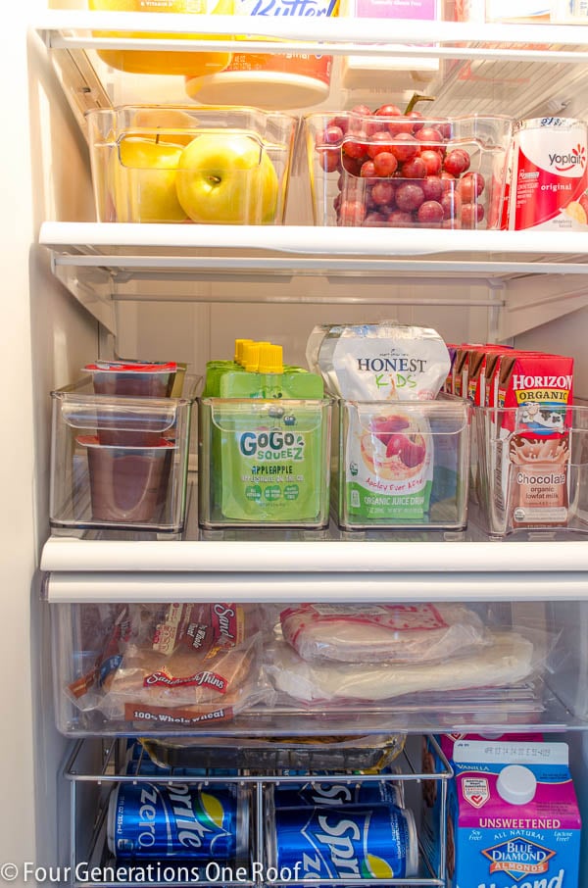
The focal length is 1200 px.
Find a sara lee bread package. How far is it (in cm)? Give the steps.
Pixel: (174, 664)
Edges: (69, 685), (261, 650)
Apparent span = √((261 − 69)² + (685 − 650)²) = 195 px
Actual span ≈ 15.5 cm
Depth = focal length × actual span / apparent span = 1200 × 15.5 / 195 = 95.4 cm
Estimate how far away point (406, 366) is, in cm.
94.6
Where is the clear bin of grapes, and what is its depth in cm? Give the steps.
Pixel: (407, 170)
Edges: (309, 166), (505, 172)
Apparent span = √((505 − 309)² + (172 − 166)²) = 196 px
Actual span ≈ 15.1 cm
Depth = focal length × actual span / apparent span = 1200 × 15.1 / 196 = 92.4 cm
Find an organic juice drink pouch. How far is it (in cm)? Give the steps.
Pixel: (389, 422)
Edges: (381, 324), (389, 522)
Apparent span = √((389 − 381)² + (522 − 324)²) = 198 px
Actual span ≈ 15.4 cm
Depth = focal length × actual span / apparent span = 1200 × 15.4 / 198 = 93.3 cm
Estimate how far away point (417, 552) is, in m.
0.904
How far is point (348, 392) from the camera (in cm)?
94.2
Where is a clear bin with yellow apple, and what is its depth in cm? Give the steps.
Pixel: (190, 164)
Edges: (92, 162), (290, 166)
Apparent span = √((290 − 92)² + (166 − 162)²) = 198 px
Actual span ≈ 15.2 cm
Depth = focal length × actual span / apparent span = 1200 × 15.2 / 198 = 92.1 cm
